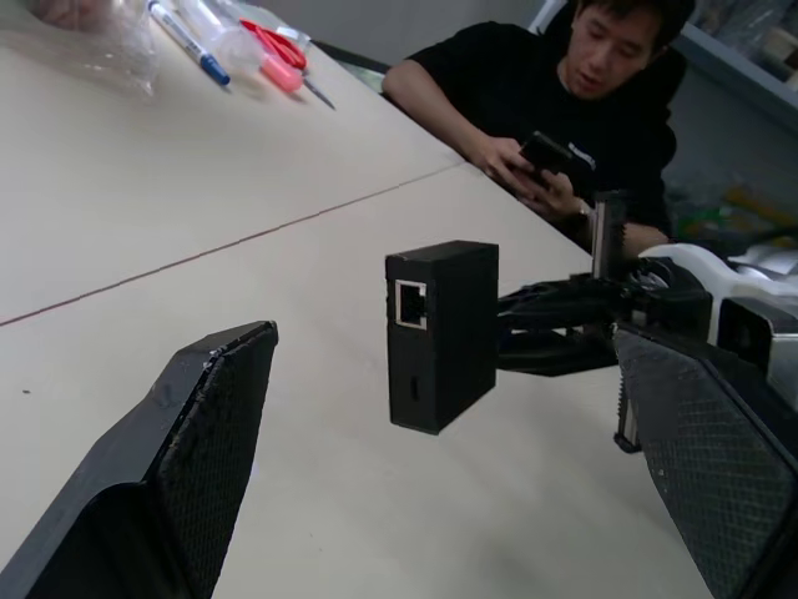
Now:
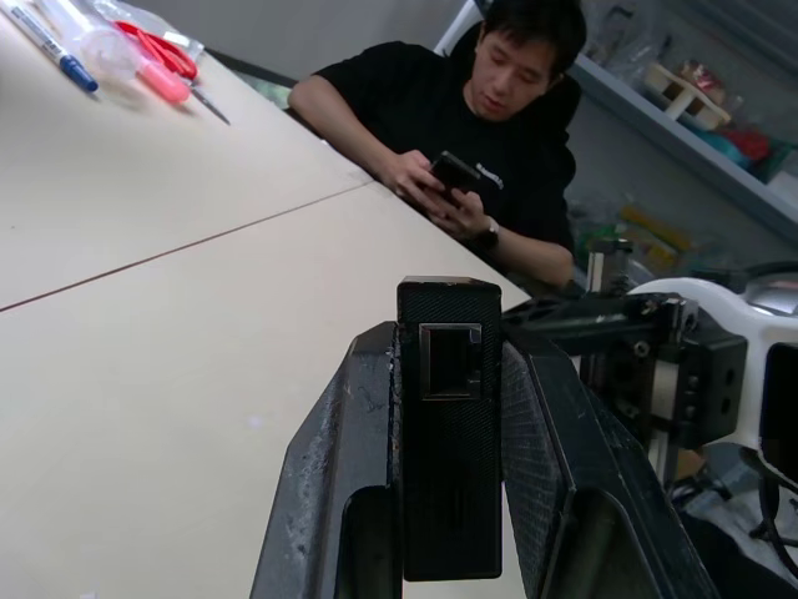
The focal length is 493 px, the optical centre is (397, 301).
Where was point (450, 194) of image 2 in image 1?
[540, 175]
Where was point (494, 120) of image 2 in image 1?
[589, 98]
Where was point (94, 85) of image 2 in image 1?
[227, 79]
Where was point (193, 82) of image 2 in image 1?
[304, 72]
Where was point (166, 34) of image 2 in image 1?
[278, 28]
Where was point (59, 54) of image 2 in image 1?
[199, 53]
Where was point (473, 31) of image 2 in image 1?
[569, 6]
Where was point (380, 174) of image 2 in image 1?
[471, 155]
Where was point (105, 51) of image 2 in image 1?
[235, 49]
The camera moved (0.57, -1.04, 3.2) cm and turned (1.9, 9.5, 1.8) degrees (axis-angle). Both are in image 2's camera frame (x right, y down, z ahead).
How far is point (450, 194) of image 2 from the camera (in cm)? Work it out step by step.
Same point in image 1: (540, 175)
Lens distortion: small
Corrected for the turn = (540, 175) rotated by (-1.9, -9.5, -1.8) degrees = (450, 193)
Shift in y = 193 - 194 = -1 px, too small to triangulate
Depth ≈ 80.1 cm
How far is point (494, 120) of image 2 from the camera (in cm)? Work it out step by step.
Same point in image 1: (589, 98)
Lens distortion: small
Corrected for the turn = (589, 98) rotated by (-1.9, -9.5, -1.8) degrees = (492, 122)
Shift in x = 492 - 494 = -2 px, too small to triangulate
Depth ≈ 97.8 cm
